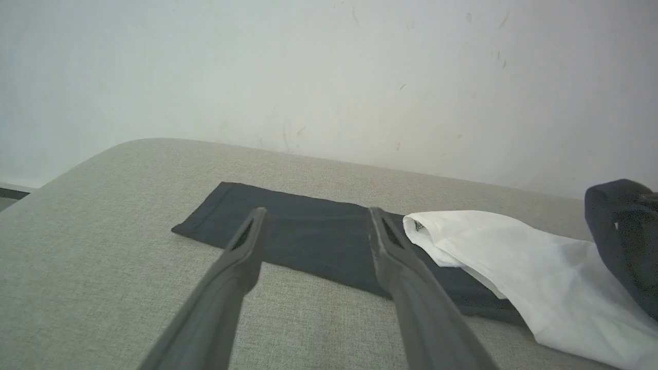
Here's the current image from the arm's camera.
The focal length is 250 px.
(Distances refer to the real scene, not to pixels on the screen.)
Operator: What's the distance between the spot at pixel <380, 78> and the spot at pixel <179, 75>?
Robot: roughly 43.3 cm
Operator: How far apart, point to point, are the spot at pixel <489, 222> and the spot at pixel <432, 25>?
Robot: roughly 37.4 cm
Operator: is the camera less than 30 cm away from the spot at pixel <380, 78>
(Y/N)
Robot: N
